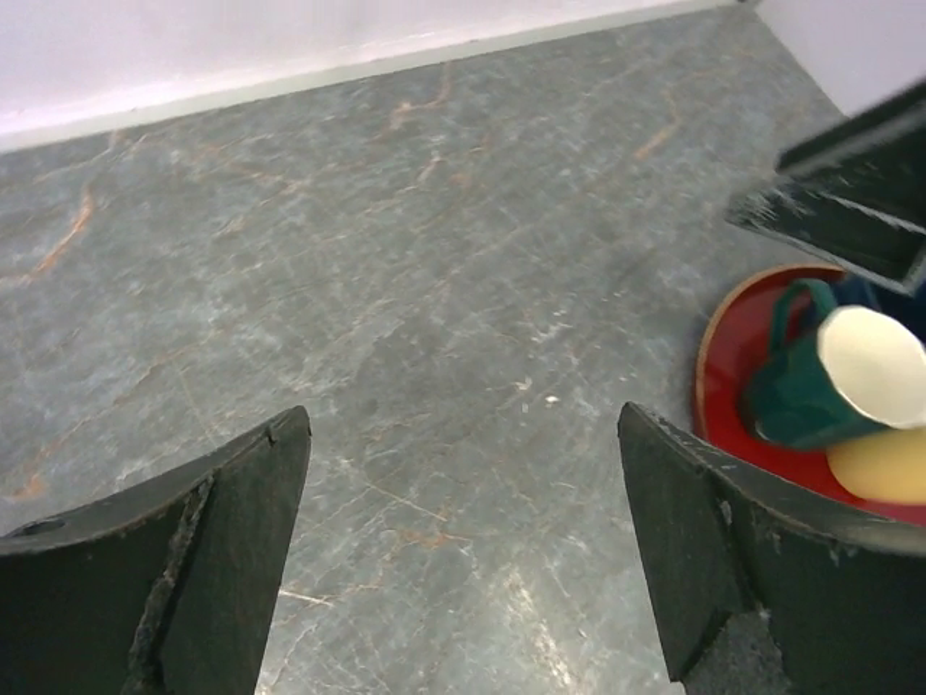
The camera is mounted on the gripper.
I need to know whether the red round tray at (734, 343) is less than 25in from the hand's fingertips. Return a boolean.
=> True
